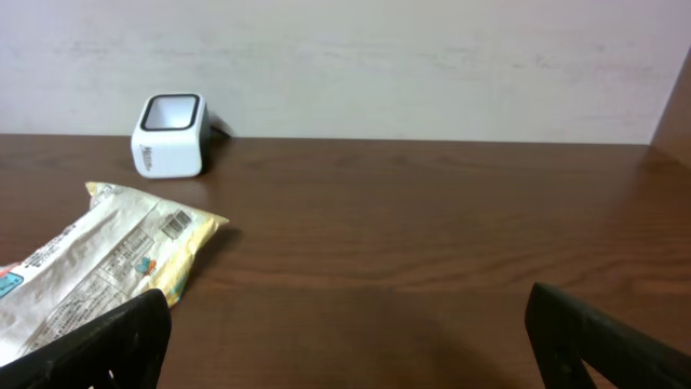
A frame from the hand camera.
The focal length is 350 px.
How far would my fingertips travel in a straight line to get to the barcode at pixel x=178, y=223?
0.24m
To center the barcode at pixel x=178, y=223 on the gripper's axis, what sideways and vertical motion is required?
0.14m to the left / 0.07m down
